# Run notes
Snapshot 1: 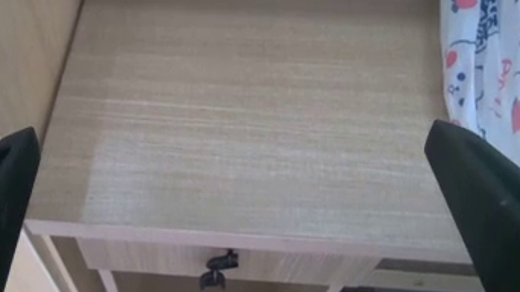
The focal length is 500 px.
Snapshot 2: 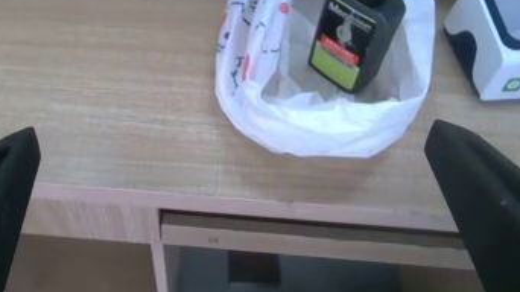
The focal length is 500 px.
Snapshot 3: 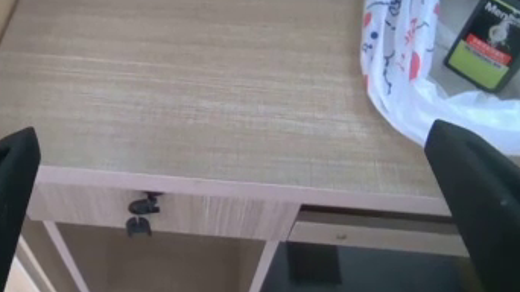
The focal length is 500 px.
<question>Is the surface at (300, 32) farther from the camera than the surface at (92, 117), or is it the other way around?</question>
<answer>The surface at (300, 32).</answer>
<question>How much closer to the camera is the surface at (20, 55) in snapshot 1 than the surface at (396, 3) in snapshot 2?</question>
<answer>7.5 cm.</answer>
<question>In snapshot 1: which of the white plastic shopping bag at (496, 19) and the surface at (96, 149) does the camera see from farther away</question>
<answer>The white plastic shopping bag at (496, 19).</answer>
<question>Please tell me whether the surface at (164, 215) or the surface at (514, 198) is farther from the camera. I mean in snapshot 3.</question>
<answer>The surface at (164, 215).</answer>
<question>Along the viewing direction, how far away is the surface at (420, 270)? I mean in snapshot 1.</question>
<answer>Approx. 49.9 cm.</answer>
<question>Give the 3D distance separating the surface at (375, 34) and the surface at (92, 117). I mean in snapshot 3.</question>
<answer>Approx. 27.1 cm.</answer>
